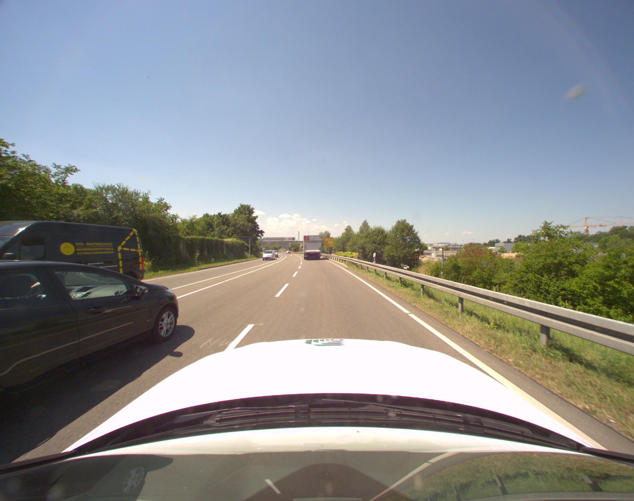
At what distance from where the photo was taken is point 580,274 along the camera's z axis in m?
12.3

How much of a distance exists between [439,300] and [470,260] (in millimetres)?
19524

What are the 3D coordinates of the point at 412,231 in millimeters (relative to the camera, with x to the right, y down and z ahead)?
(14391, -2780, 37558)

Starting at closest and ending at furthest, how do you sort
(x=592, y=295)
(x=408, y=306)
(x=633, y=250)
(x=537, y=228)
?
(x=408, y=306), (x=633, y=250), (x=592, y=295), (x=537, y=228)

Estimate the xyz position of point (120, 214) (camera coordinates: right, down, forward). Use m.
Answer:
(-14.61, -2.47, 17.22)

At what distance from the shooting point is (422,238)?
3669 centimetres

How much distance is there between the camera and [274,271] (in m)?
17.3

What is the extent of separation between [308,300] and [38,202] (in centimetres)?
1412

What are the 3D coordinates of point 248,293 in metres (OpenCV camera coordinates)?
(-2.55, 1.55, 8.36)

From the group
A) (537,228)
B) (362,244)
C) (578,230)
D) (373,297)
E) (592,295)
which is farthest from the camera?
(362,244)

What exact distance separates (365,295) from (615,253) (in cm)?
1227

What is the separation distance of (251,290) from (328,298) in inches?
133

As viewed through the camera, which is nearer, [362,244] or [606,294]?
[606,294]

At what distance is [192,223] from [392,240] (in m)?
32.9

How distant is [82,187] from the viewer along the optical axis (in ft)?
57.1

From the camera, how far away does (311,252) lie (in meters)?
34.0

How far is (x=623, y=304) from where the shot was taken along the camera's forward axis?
10735mm

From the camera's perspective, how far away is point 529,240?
55.5ft

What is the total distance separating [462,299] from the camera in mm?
6419

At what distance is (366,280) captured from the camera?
11306mm

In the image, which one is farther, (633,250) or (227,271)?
(227,271)

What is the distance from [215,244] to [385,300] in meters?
29.6

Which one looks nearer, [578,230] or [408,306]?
[408,306]
